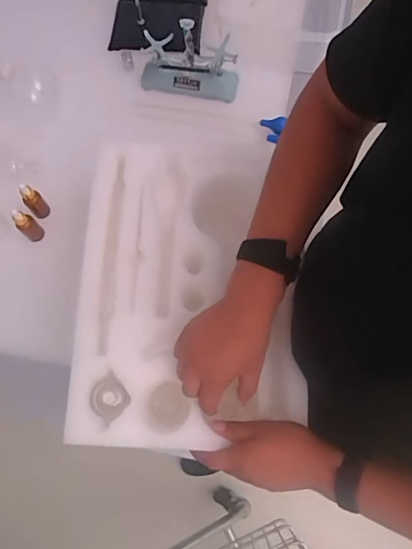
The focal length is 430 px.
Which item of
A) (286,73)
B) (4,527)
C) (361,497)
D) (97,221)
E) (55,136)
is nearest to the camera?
(361,497)

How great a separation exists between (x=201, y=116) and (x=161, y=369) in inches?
20.93

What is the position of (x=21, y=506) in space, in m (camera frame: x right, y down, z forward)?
(-0.592, 0.743, 1.371)

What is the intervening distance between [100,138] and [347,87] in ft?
1.75

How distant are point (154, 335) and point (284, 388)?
0.603ft

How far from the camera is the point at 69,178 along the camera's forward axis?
801mm

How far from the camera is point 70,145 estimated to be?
0.79 metres

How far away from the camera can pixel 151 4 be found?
3.054 ft

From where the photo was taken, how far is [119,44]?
2.965ft

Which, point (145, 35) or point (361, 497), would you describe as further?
point (145, 35)

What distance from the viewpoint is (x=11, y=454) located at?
4.554 ft

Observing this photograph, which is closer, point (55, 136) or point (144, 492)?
point (55, 136)

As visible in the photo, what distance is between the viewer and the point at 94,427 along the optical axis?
0.54 meters

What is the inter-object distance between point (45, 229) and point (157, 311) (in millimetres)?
349

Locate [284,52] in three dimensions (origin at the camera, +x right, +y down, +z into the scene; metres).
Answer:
(0.154, -0.437, 0.844)

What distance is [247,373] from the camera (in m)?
0.51

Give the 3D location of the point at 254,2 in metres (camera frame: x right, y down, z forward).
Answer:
(0.106, -0.590, 0.928)

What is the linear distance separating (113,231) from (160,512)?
1160 mm

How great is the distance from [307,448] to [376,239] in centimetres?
44.9

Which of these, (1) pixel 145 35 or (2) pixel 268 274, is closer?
(2) pixel 268 274

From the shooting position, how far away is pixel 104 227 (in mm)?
622

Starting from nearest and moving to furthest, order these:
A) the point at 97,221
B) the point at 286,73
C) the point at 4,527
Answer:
the point at 97,221 → the point at 286,73 → the point at 4,527

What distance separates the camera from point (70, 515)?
1.39 meters
